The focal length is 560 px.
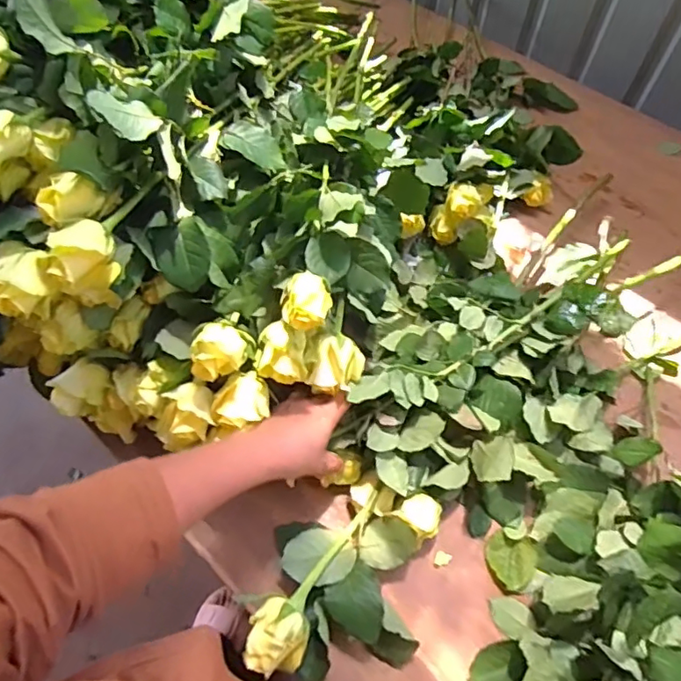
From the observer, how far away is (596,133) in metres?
0.866

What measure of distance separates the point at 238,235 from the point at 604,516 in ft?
1.427

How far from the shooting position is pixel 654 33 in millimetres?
913

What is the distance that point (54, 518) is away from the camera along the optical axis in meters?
0.317

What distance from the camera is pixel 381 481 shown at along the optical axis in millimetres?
530

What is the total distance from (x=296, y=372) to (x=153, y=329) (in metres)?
0.147

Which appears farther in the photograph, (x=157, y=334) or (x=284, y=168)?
(x=284, y=168)

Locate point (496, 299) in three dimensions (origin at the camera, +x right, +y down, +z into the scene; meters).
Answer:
(0.164, -0.046, 0.604)

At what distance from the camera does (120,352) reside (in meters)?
0.521

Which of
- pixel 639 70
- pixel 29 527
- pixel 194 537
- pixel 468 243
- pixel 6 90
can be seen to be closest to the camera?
pixel 29 527

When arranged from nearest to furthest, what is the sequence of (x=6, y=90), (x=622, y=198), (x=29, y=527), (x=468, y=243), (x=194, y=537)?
1. (x=29, y=527)
2. (x=6, y=90)
3. (x=194, y=537)
4. (x=468, y=243)
5. (x=622, y=198)

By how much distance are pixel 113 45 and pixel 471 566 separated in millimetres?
587

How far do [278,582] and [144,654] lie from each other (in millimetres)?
123

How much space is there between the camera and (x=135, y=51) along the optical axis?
506mm

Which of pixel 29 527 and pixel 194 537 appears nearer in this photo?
pixel 29 527

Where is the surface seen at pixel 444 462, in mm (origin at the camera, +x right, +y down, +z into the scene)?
(99, 116, 556)

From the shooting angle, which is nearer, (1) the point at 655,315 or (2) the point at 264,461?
(2) the point at 264,461

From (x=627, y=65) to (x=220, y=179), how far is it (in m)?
0.834

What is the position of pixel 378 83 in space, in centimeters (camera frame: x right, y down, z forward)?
(5.2, -36.3, 76.7)

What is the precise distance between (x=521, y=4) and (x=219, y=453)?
101.4 centimetres

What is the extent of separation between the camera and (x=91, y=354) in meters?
0.511

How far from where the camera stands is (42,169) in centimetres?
43.8

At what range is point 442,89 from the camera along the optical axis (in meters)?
0.806
